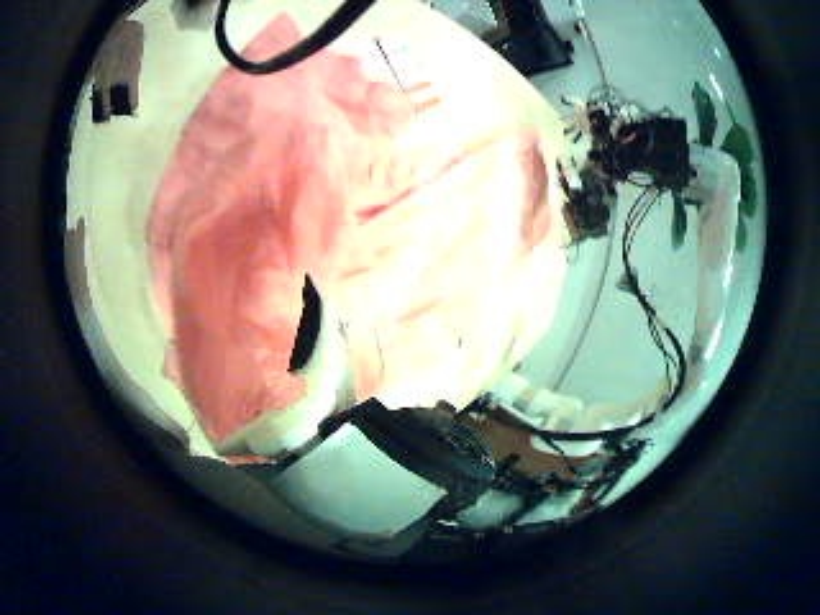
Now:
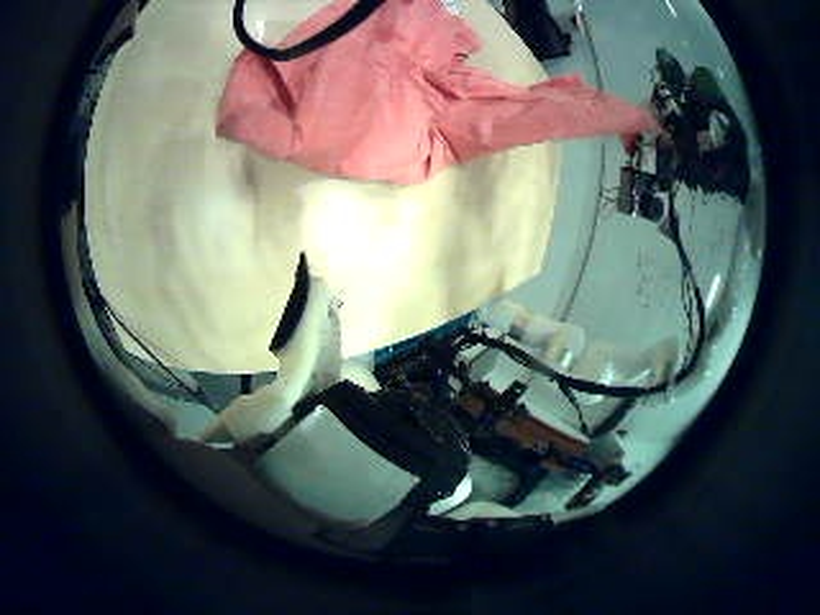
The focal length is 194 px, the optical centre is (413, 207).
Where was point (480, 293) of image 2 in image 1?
[484, 384]
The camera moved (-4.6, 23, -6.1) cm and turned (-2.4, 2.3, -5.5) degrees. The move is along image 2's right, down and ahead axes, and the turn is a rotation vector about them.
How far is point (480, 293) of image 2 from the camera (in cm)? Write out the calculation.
In image 1: (484, 384)
Lens distortion: too large to triangulate
Estimated depth ≈ 44.1 cm
